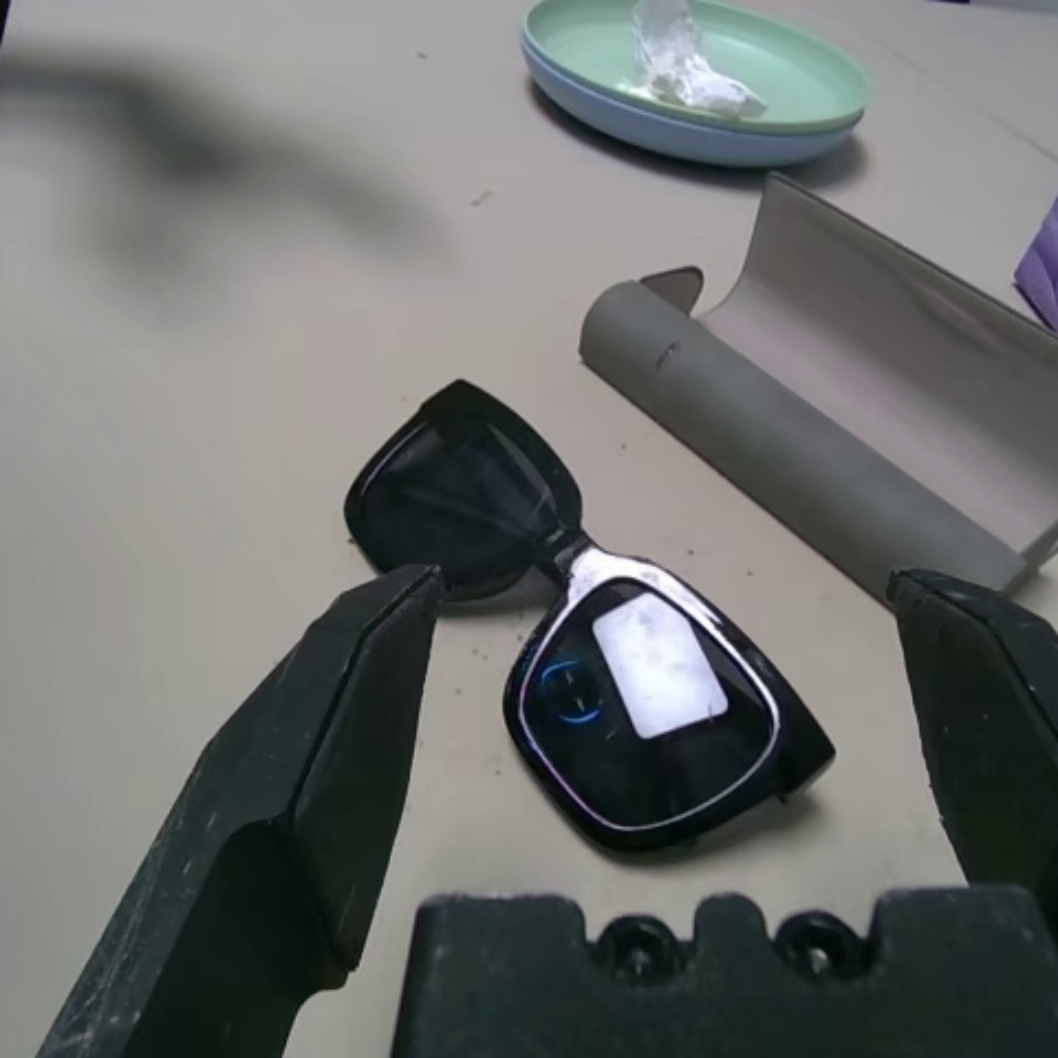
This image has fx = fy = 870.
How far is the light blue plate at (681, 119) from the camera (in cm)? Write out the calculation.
True span: about 14.8 cm
Edges: (533, 79), (816, 156)
Apparent span = sqrt((816 - 533)^2 + (156 - 79)^2) = 293 px
Depth = focal length * true span / apparent span = 870 * 14.8 / 293 = 43.9 cm
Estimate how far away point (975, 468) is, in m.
0.28
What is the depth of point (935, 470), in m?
0.28
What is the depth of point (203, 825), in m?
0.07
